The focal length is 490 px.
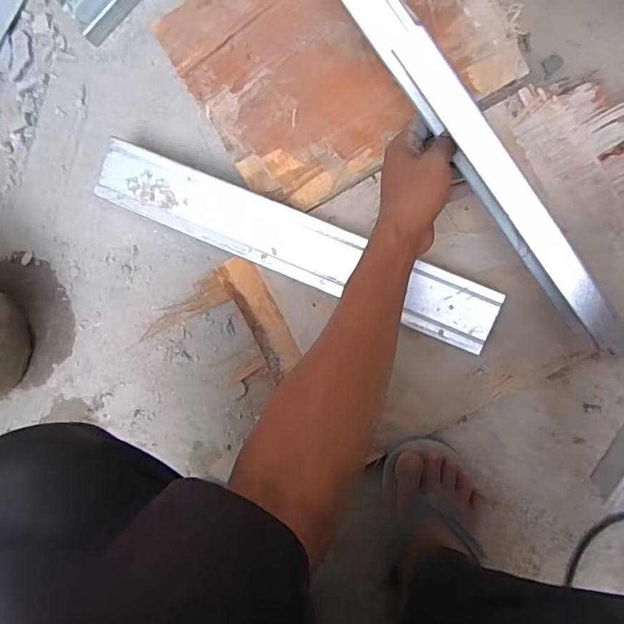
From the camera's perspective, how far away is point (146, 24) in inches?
25.18

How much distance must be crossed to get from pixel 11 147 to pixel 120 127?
6.35 inches

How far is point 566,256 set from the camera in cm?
42.0

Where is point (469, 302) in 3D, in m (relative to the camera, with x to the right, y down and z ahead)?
(0.176, -0.010, 0.534)

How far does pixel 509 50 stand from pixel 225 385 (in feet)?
1.723

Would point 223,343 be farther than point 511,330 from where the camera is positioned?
Yes

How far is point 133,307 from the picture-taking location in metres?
0.655

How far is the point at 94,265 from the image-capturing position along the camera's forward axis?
66.3 cm

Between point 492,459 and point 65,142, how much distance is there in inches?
27.13

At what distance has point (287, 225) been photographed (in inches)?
22.58

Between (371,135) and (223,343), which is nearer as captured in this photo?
(371,135)

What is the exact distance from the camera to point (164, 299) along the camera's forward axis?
0.649m

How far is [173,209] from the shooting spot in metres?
0.589

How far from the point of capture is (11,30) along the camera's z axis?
67.2 centimetres

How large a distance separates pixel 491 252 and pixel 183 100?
425mm

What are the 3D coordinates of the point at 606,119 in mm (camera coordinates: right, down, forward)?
(328, -214, 537)

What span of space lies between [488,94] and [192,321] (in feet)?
1.483

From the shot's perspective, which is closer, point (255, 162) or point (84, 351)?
point (255, 162)

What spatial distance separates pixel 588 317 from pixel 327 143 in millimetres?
347

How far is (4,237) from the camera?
0.676 m

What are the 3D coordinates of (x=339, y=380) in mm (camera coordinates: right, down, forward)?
(21, 52, 364)
